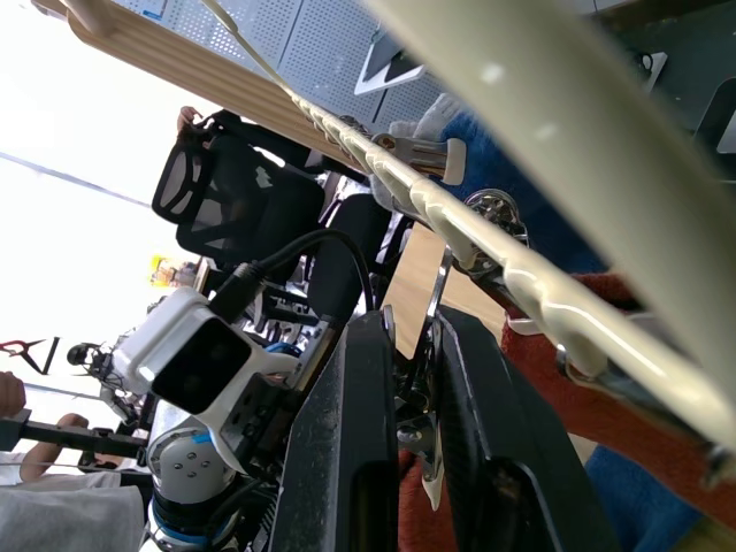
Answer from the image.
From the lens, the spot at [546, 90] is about 6.4 cm away.
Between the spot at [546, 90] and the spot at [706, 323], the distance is 4.2 cm.
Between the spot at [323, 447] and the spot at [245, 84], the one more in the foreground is the spot at [323, 447].
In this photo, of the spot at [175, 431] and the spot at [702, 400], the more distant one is the spot at [175, 431].
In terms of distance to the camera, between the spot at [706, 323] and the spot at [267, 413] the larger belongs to the spot at [267, 413].
